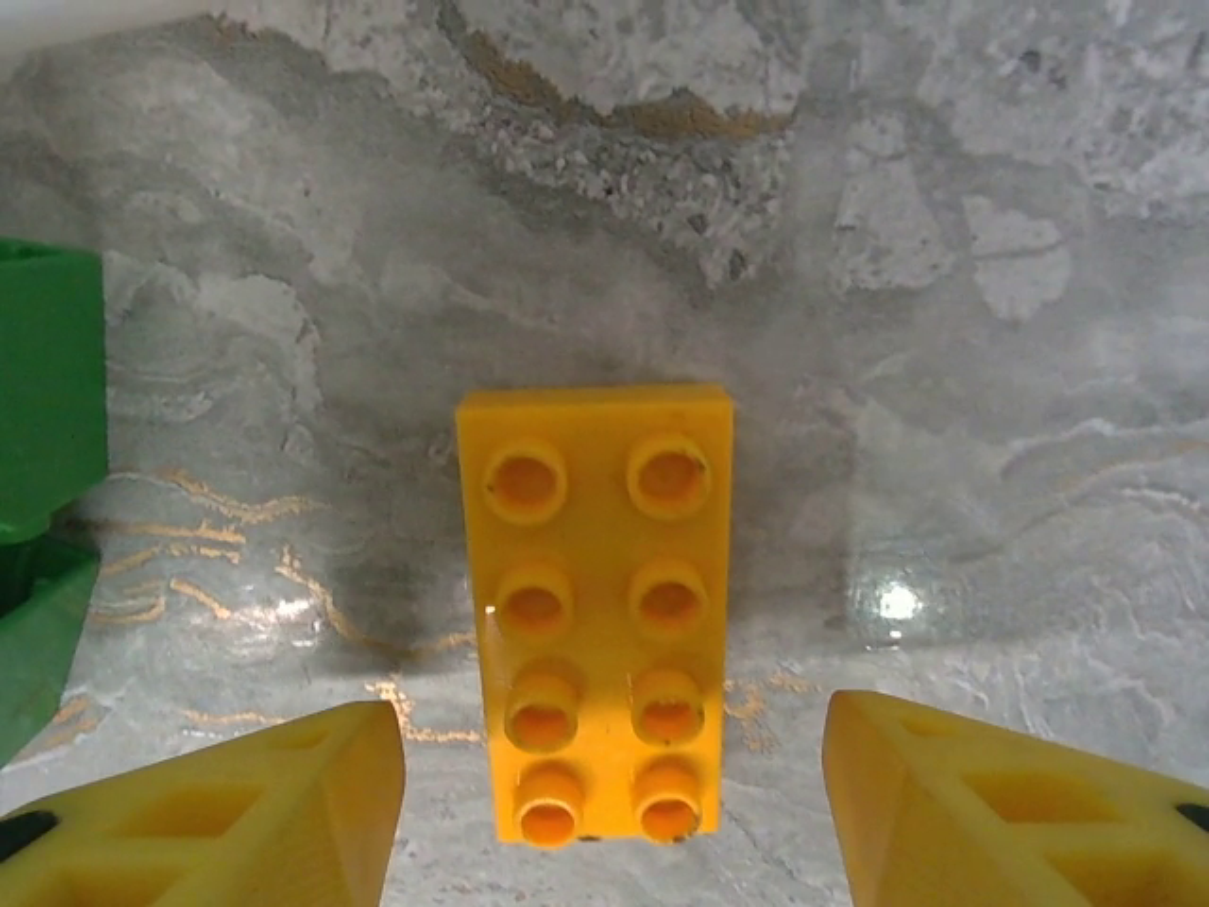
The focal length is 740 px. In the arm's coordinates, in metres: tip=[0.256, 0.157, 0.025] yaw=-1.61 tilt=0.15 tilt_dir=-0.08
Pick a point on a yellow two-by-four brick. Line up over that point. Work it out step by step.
Yellow two-by-four brick: pixel (595, 609)
Spot straight below the gripper: (615, 717)
Error right in the picture ≈ -0.002 m
Error up in the picture ≈ 0.017 m
Picture right, in the arm's axes = (cos(yaw), sin(yaw)) = (cos(-1.61), sin(-1.61)) = (-0.039, -0.999)
Picture up, in the arm's axes = (-sin(yaw), cos(yaw)) = (0.999, -0.039)
Move = error right × picture right + error up × picture up = -0.002 × (-0.039, -0.999) + 0.017 × (0.999, -0.039) = (0.017, 0.001) m
Goal = tip + move = (0.256, 0.157) + (0.017, 0.001) = (0.273, 0.158) m
Distance to move = √(0.017² + 0.001²) = 0.017 m
Lined up before the move (within 0.02 m)? 0.017 < 0.02, so yes
